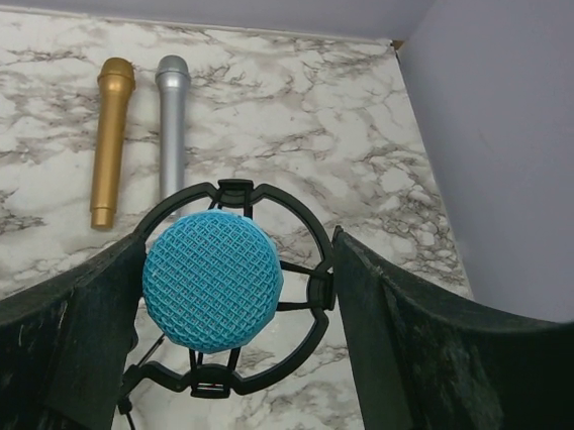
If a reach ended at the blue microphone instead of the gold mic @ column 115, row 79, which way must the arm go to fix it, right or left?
Left.

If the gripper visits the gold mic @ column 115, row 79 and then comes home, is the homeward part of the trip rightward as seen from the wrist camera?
Yes.

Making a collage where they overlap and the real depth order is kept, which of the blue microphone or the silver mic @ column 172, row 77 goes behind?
The silver mic.

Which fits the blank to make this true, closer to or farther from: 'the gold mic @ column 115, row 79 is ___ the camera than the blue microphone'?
Farther from.

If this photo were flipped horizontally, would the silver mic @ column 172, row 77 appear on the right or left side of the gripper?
Right.

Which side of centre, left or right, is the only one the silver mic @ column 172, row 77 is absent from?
Right.

